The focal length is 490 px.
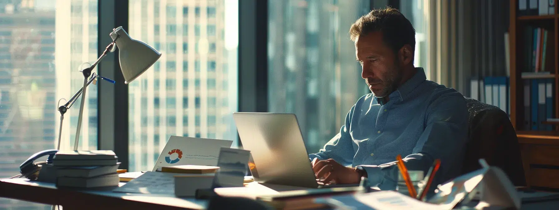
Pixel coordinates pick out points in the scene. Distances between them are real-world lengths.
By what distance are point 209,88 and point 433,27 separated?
1621 mm

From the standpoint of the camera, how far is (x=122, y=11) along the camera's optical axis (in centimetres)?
276

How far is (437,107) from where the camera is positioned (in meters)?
1.70

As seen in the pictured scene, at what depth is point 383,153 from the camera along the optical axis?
180 cm

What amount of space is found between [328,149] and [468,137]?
0.59 m

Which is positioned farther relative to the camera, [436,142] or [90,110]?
[90,110]

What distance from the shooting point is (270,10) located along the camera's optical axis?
304cm

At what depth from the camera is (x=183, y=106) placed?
9.55ft

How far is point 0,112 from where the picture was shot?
257 centimetres

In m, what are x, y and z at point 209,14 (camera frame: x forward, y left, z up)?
(2.94, 0.42, 0.54)

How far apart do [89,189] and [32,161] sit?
0.33 m

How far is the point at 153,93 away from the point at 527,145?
205 centimetres

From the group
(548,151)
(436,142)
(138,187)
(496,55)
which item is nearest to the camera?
(138,187)

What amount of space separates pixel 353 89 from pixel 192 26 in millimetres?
1104

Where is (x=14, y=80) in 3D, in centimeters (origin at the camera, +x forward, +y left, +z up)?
(258, 140, 13)

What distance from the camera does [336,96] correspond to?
3.17 m

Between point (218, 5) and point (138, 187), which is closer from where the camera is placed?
point (138, 187)

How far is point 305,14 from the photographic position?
3092 millimetres

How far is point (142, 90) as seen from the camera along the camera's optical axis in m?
2.83

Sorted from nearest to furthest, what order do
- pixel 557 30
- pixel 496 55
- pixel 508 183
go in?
1. pixel 508 183
2. pixel 557 30
3. pixel 496 55

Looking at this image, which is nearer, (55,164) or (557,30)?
(55,164)

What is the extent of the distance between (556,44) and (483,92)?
1.85 ft

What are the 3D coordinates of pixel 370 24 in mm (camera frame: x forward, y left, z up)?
(1844, -343, 302)
